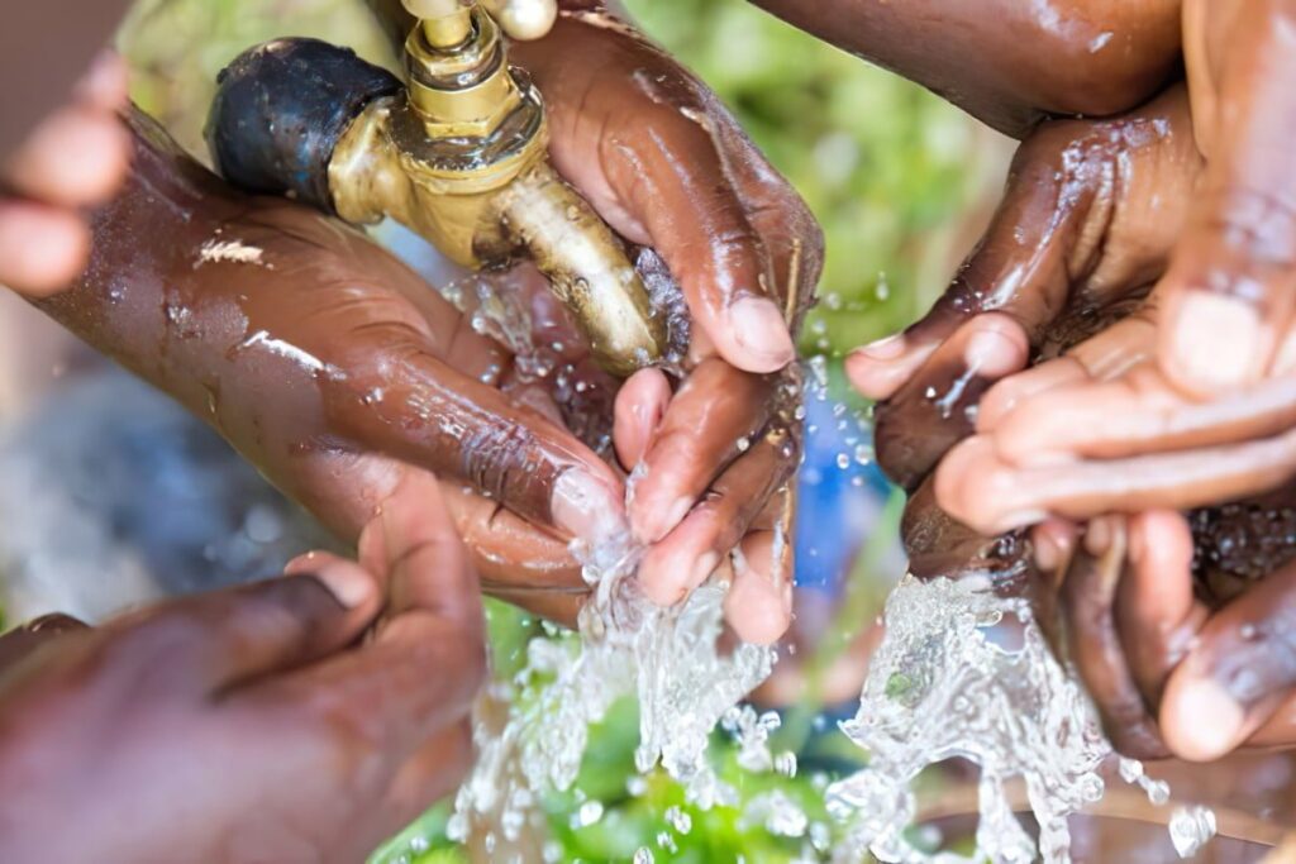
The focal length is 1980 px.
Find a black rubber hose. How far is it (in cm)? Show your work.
Pixel: (289, 114)
Endpoints: (222, 173), (355, 55)
Size in the image = √((355 − 222)² + (173 − 55)²) = 178 px
Actual size ≈ 3.7 cm
Depth = focal length × actual size / size in the image = 1980 × 3.7 / 178 = 41.2 cm
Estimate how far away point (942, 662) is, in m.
0.433
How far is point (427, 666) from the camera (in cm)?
30.7
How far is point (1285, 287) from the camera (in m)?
0.298
